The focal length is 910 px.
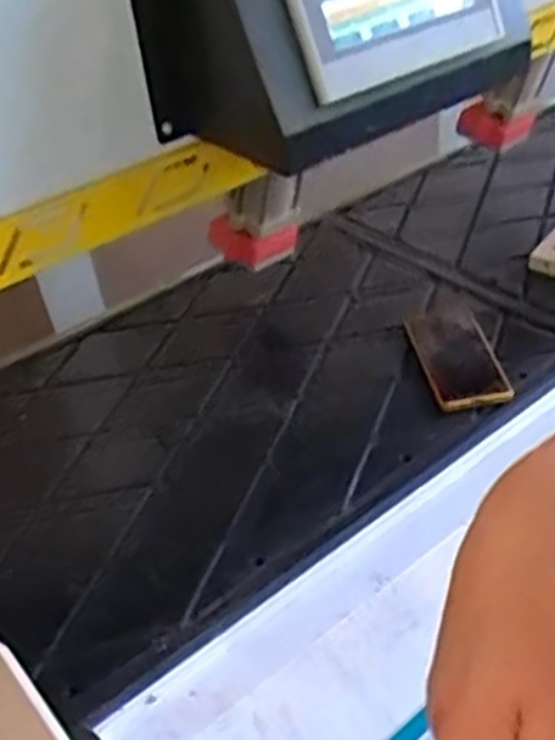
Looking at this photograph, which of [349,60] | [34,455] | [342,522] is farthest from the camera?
[34,455]

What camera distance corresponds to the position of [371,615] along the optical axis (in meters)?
0.760

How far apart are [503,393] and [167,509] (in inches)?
13.99

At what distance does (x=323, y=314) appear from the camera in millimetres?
1091

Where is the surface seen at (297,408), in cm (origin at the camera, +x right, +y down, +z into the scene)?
(2.2, 4.1, 95.0)

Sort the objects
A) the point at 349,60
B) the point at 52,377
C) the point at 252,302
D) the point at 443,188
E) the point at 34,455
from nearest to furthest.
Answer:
the point at 349,60
the point at 34,455
the point at 52,377
the point at 252,302
the point at 443,188

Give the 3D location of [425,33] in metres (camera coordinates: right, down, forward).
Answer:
(0.116, -0.254, 0.741)

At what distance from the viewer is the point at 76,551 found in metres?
0.807

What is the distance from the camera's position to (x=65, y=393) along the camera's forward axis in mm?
1000

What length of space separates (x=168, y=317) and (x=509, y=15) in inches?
19.64

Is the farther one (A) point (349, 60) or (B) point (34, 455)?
(B) point (34, 455)

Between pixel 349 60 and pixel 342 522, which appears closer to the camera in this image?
pixel 349 60

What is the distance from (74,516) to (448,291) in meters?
0.521

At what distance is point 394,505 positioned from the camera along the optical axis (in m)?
0.832

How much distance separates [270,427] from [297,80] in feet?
1.140

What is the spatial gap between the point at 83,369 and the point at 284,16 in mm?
473

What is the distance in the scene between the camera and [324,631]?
0.748 m

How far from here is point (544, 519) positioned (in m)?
0.347

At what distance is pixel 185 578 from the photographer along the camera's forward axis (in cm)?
76.8

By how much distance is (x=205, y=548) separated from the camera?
79.6cm

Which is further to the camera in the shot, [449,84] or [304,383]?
[304,383]

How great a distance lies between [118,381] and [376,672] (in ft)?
1.392

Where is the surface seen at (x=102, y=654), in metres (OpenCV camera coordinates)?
(-0.137, 0.223, 0.711)
